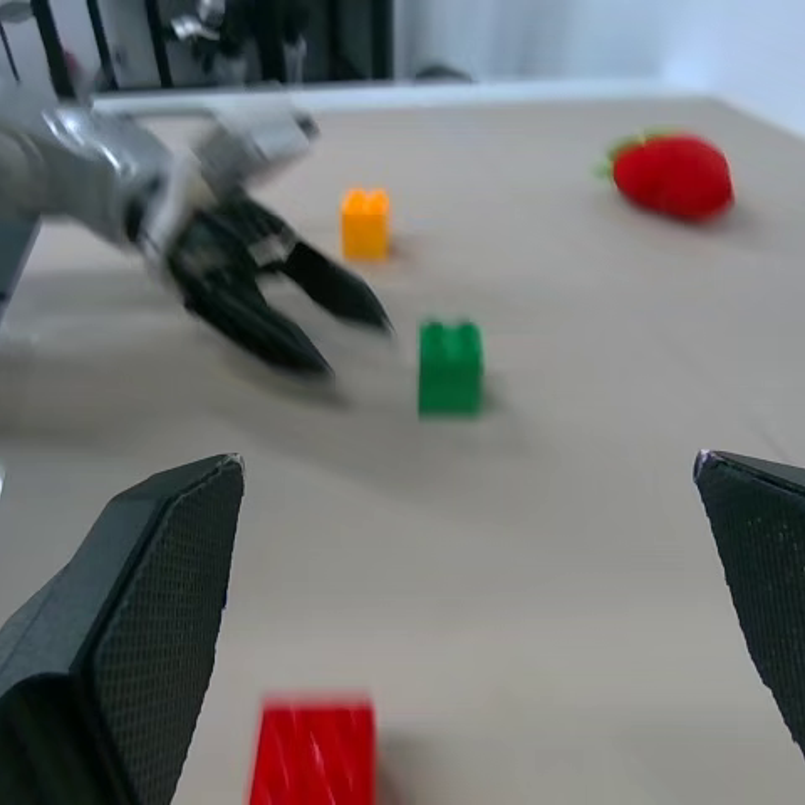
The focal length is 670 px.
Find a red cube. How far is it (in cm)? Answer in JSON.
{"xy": [312, 757], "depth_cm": 16.5}
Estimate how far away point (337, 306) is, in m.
0.37
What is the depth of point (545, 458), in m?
0.31
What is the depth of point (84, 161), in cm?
33.7
